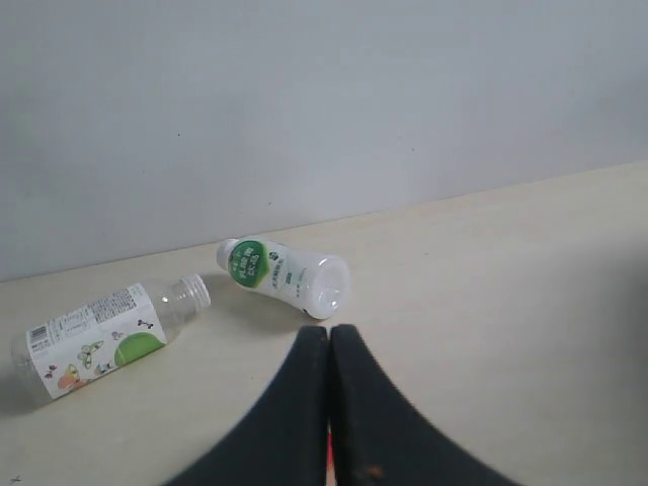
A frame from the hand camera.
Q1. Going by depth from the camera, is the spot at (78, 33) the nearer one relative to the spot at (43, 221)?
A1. yep

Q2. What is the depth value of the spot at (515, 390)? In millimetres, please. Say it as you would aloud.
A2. three hundred seventy-four millimetres

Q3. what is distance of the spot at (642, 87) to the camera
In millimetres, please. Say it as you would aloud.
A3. six hundred twenty-four millimetres

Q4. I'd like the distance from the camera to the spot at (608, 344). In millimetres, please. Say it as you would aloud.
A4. three hundred ninety-six millimetres

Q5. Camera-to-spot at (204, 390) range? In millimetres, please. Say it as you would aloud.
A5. four hundred forty-five millimetres

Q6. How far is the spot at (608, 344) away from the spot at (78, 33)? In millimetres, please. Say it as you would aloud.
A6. six hundred thirty-two millimetres

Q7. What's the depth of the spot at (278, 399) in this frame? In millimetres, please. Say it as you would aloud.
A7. eighty-four millimetres

